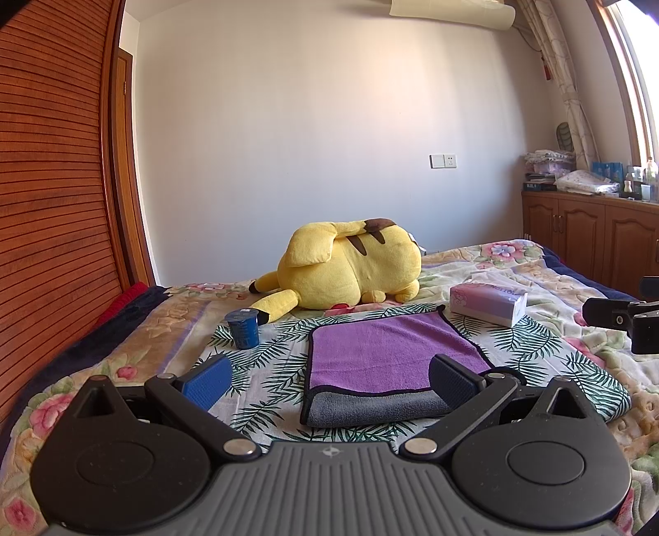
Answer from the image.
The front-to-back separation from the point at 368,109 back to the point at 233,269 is 25 cm.
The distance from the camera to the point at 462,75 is 147 cm.
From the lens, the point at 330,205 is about 171 cm away.
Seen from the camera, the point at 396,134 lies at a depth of 159 cm.
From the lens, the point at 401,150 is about 162 cm away.
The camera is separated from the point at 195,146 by 156 cm.
